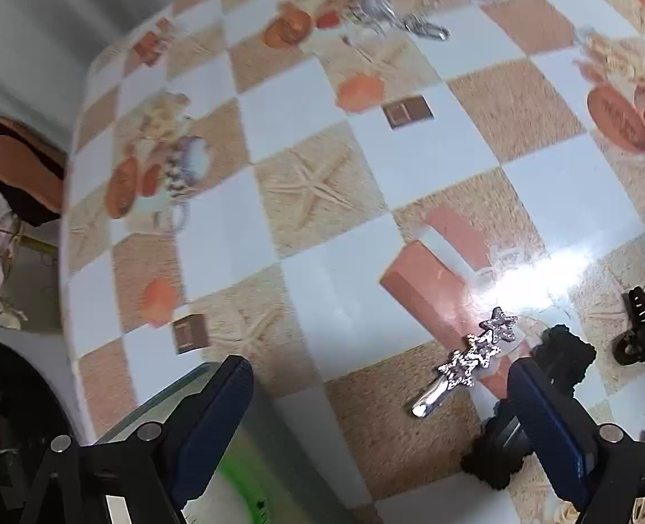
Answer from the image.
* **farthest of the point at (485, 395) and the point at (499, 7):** The point at (499, 7)
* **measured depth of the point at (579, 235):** 13.8 centimetres
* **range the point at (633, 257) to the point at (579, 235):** 3.5 centimetres
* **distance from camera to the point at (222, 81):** 23.4 centimetres
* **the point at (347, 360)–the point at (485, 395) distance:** 6.7 centimetres
